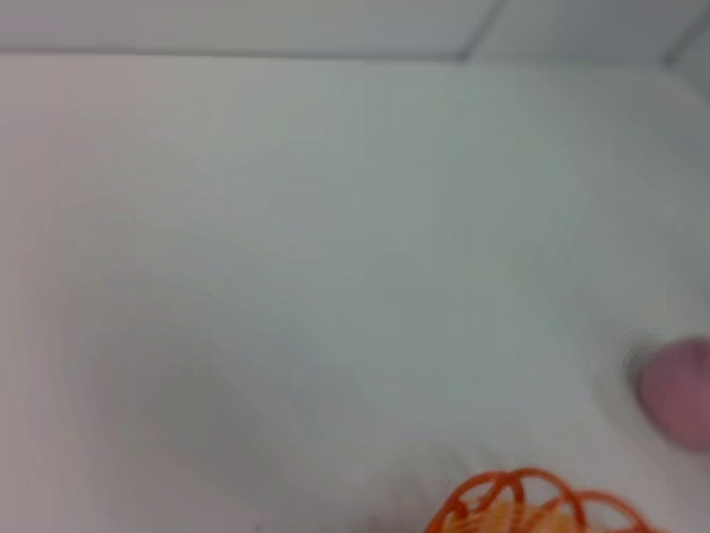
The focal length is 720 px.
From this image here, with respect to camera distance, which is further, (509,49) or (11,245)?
(509,49)

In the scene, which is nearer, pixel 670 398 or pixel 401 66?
pixel 670 398

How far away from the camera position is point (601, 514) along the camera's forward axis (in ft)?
1.087

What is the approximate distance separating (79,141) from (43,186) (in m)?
0.037

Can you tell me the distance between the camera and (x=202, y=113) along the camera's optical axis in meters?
0.394

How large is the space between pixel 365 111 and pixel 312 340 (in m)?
0.207

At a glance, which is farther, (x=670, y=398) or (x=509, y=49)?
(x=509, y=49)

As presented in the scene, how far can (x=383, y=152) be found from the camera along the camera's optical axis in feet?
1.493

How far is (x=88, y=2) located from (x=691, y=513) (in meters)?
0.396

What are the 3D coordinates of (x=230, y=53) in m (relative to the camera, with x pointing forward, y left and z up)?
(0.445, 0.076, 0.130)

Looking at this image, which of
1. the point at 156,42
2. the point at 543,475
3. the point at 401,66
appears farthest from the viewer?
the point at 401,66

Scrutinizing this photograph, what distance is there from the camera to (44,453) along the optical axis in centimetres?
23.8

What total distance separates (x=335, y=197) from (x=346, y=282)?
0.063 m

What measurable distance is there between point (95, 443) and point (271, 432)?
0.215 feet

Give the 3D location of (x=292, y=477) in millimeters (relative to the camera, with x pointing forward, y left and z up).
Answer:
(273, 24, -80)

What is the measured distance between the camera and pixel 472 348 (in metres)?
0.370

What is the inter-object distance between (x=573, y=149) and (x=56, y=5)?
40.4cm

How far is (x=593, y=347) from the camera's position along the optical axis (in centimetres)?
41.9

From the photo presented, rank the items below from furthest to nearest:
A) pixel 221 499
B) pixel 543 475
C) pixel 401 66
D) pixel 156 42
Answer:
pixel 401 66 → pixel 156 42 → pixel 543 475 → pixel 221 499

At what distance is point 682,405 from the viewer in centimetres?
37.0

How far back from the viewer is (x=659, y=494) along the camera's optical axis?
361 millimetres

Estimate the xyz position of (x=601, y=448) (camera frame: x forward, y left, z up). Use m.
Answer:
(0.364, -0.124, -0.092)

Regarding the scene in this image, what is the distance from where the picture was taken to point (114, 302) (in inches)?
11.33
